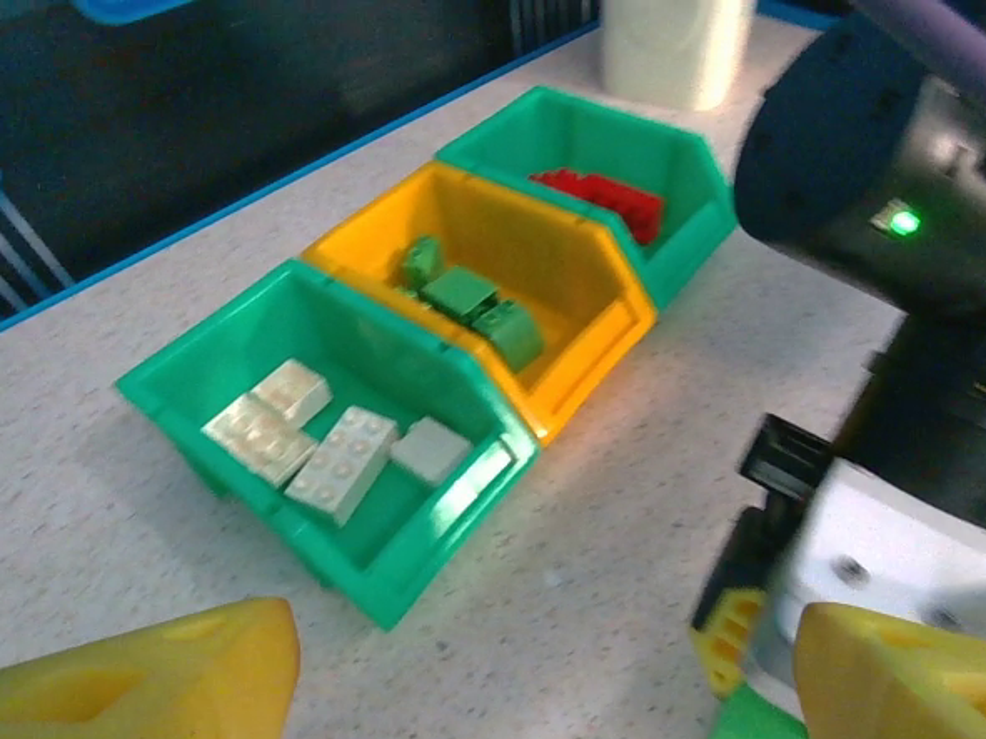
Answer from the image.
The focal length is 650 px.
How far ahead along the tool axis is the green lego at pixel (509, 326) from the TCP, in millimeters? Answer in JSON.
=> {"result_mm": 311}
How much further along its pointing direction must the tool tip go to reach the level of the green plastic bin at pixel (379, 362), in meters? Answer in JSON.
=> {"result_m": 0.279}
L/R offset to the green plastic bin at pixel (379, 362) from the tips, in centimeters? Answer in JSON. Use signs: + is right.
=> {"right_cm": -9.7}
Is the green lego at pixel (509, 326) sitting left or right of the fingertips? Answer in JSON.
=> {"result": "left"}
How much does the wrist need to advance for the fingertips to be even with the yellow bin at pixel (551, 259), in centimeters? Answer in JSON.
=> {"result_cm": 34.3}
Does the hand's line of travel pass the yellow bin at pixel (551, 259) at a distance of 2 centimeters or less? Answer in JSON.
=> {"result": false}
